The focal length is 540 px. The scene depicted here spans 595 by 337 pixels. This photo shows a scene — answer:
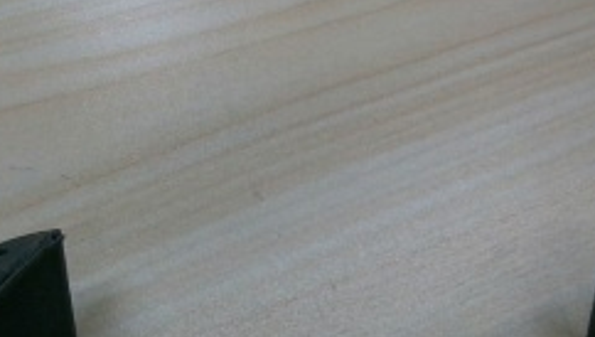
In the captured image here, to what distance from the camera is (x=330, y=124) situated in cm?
12.6

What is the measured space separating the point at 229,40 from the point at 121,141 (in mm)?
38

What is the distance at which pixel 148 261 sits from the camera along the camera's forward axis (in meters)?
0.110

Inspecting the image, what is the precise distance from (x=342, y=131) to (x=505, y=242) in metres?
0.043

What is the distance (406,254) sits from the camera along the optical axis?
0.366 feet

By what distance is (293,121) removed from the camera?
0.126 metres

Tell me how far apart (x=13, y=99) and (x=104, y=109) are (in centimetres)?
2.3

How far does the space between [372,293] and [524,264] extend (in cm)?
3.3

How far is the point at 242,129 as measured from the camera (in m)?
0.125

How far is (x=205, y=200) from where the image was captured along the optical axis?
0.117 metres

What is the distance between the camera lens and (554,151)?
123 mm

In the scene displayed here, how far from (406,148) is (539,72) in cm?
4.3

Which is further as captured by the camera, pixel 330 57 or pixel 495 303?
pixel 330 57

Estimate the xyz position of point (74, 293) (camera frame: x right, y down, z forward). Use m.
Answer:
(-0.046, 0.026, 0.107)

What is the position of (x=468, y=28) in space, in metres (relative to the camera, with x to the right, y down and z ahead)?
(0.045, -0.037, 0.145)

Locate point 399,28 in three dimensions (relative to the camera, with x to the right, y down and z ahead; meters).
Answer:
(0.027, -0.036, 0.143)

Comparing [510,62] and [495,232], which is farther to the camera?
[510,62]

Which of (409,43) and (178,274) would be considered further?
(409,43)

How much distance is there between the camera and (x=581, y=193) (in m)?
0.118

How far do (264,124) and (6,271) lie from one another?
6.8 cm

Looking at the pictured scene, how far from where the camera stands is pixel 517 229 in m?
0.115
